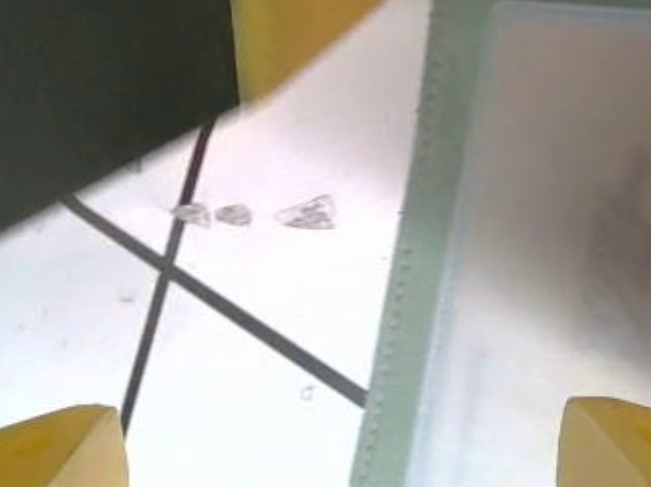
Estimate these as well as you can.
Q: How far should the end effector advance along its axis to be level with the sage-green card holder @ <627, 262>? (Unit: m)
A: 0.035 metres or so.
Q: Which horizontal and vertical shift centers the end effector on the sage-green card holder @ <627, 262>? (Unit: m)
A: Translate 0.045 metres to the right and 0.001 metres up.
